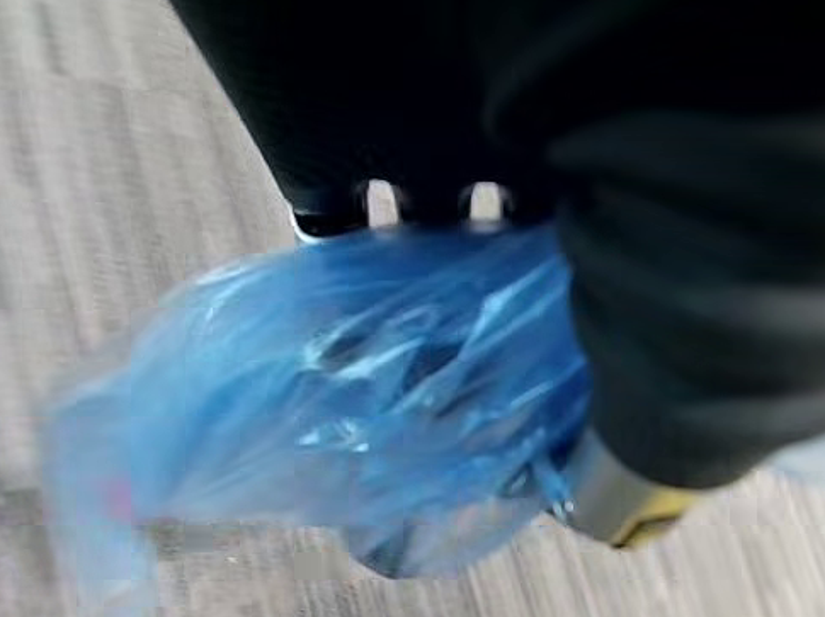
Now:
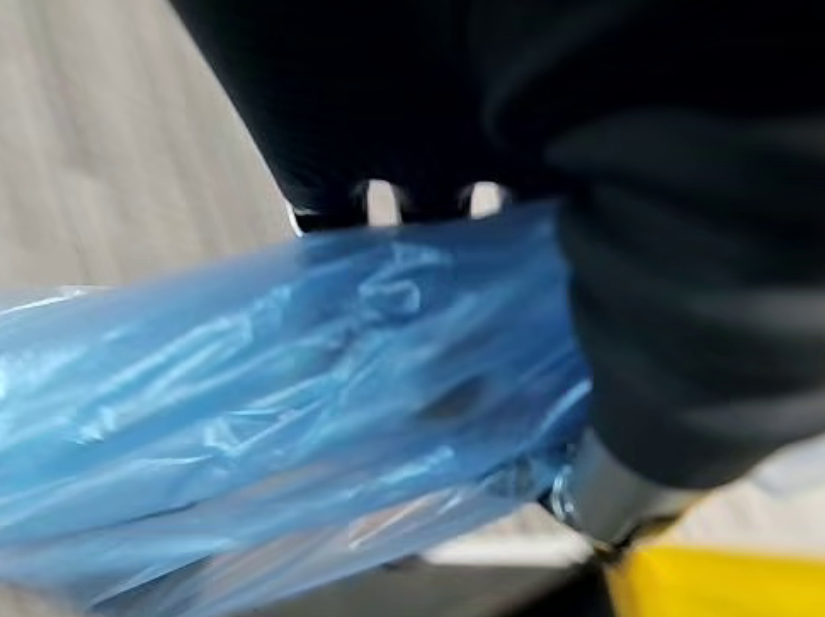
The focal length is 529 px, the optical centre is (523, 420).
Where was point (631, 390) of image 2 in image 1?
on the gripper
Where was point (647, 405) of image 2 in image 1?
on the gripper
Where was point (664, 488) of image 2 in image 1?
on the gripper
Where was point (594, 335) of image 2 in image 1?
on the gripper
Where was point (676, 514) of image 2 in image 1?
on the gripper
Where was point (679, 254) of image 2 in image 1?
on the gripper
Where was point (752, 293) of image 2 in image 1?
on the gripper
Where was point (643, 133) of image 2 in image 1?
on the gripper
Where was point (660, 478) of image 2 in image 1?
on the gripper
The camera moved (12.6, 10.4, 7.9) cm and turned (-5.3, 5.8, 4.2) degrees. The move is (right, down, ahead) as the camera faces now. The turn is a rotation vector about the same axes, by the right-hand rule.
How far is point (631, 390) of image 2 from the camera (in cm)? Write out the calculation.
Match in image 1: it moves with the camera, so can't triangulate
Depth by eye: about 7.0 cm
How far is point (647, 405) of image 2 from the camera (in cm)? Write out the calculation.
Match in image 1: it moves with the camera, so can't triangulate
Depth by eye: about 7.0 cm
